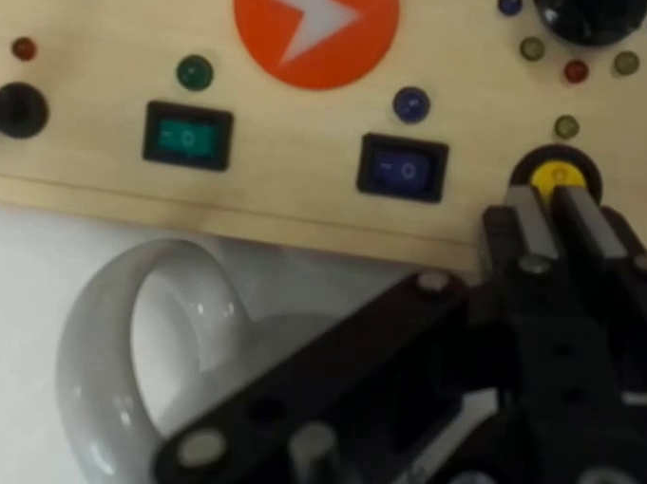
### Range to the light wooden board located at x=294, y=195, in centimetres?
17.4 centimetres

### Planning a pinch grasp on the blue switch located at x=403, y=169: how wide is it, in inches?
0.8 inches

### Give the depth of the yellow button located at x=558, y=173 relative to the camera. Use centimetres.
17.0 centimetres

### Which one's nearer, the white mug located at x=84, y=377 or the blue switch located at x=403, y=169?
the white mug

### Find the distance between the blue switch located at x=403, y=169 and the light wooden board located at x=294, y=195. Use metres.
0.028 metres

